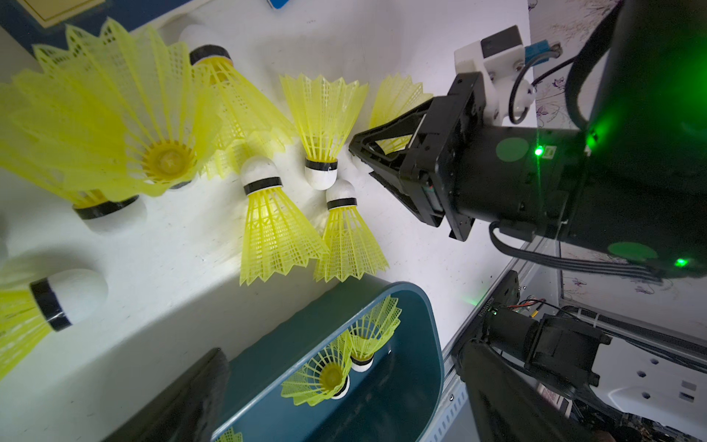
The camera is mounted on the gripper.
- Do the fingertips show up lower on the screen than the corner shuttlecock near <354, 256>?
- Yes.
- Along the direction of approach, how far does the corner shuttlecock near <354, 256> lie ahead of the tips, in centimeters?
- Roughly 9.7 centimeters ahead of the tips.
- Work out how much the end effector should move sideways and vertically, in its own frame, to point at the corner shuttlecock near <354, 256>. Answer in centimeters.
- It's 0.4 centimeters right and 2.4 centimeters down in the gripper's frame.
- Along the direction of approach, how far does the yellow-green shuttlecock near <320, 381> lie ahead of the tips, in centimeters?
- Roughly 6.7 centimeters ahead of the tips.
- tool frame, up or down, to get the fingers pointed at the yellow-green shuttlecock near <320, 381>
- Go down.
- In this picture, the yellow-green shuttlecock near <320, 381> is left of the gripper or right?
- My answer: left.
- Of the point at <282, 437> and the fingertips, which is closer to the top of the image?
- The fingertips are nearer the top of the image than the point at <282, 437>.
